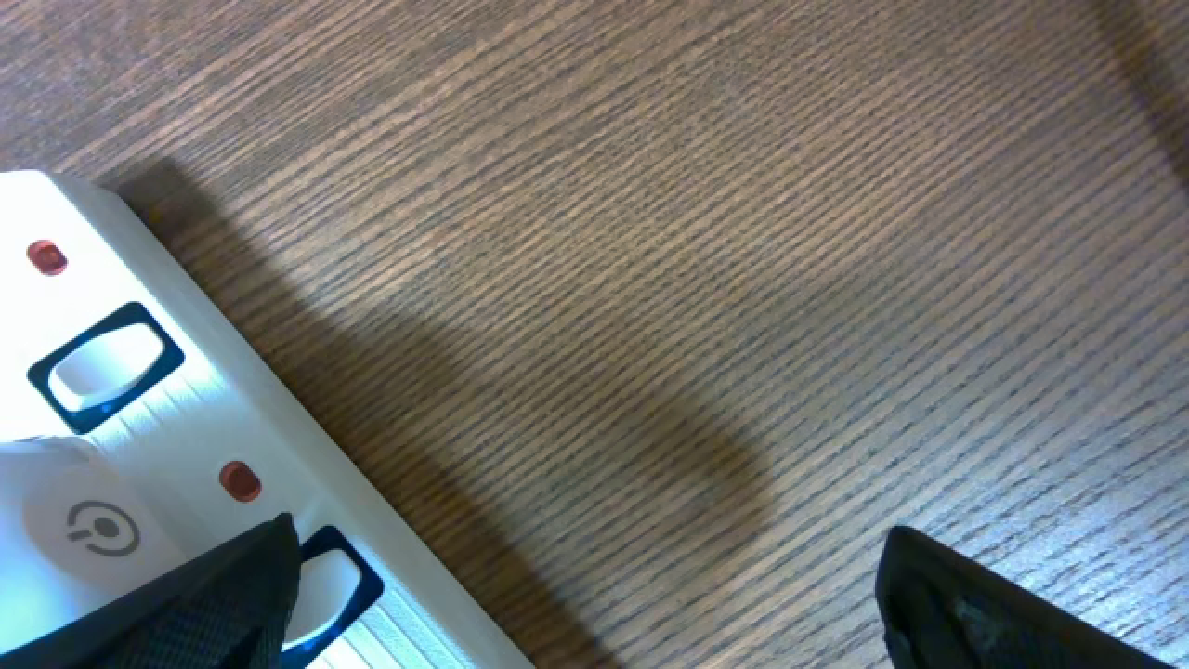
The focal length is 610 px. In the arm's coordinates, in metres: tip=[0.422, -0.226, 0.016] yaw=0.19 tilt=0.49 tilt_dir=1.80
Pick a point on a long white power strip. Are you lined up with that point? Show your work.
Long white power strip: at (216, 417)
Where the gripper would land: (591, 516)
Offset right in the image ≈ -0.063 m
Offset up in the image ≈ 0.020 m
Image right, in the arm's axes = (cos(yaw), sin(yaw)) = (cos(0.19), sin(0.19)) = (0.982, 0.189)
Image up, in the arm's axes = (-sin(yaw), cos(yaw)) = (-0.189, 0.982)
Move = offset right * image right + offset up * image up = -0.063 * (0.982, 0.189) + 0.020 * (-0.189, 0.982) = (-0.066, 0.008) m
Target = tip + move = (0.422, -0.226) + (-0.066, 0.008) = (0.356, -0.218) m
Distance to move = sqrt((-0.066)^2 + 0.008^2) = 0.066 m
Lined up (within 0.02 m)? 0.066 >= 0.02, so no
